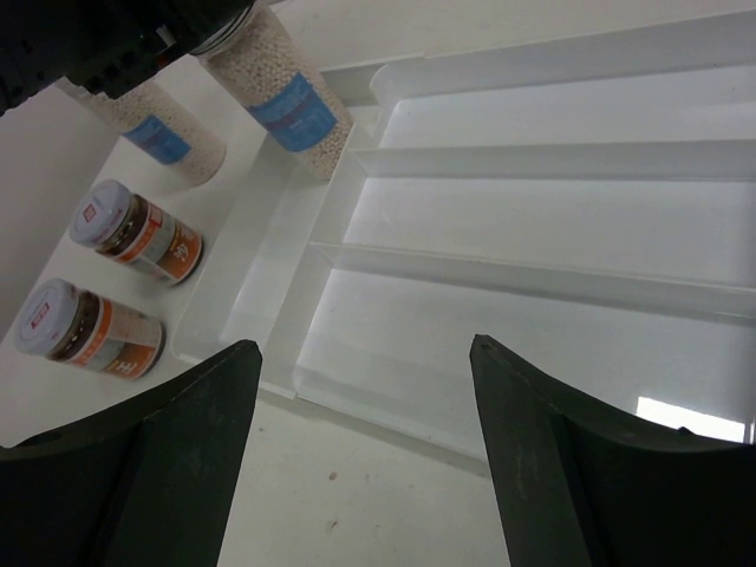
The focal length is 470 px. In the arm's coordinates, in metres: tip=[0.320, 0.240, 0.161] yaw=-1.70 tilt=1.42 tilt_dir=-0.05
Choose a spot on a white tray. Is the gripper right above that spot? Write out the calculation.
White tray: at (547, 197)
Going straight down, the gripper lands at: (490, 433)
Gap right in the image ≈ 0.059 m
Gap up in the image ≈ 0.138 m
Image right, in the arm's axes = (cos(yaw), sin(yaw)) = (cos(-1.70), sin(-1.70)) = (-0.129, -0.992)
Image up, in the arm's axes = (-sin(yaw), cos(yaw)) = (0.992, -0.129)
Move = gap right · image right + gap up · image up = 0.059 · (-0.129, -0.992) + 0.138 · (0.992, -0.129) = (0.129, -0.076) m
Target = tip + move = (0.320, 0.240) + (0.129, -0.076) = (0.449, 0.164) m
Distance to move = √(0.129² + (-0.076)²) = 0.150 m
Lined up (within 0.02 m)? 0.150 ≥ 0.02, so no
